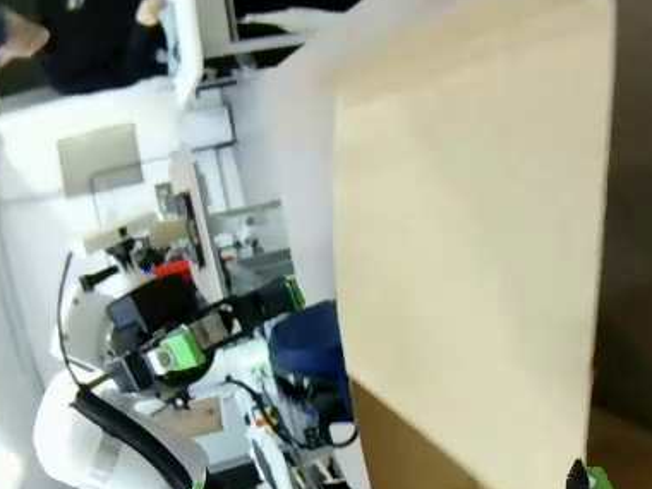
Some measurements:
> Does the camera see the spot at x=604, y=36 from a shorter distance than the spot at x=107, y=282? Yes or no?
Yes.
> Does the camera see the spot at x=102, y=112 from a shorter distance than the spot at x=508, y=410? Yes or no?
No.
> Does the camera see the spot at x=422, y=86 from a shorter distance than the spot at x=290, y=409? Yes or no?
Yes.
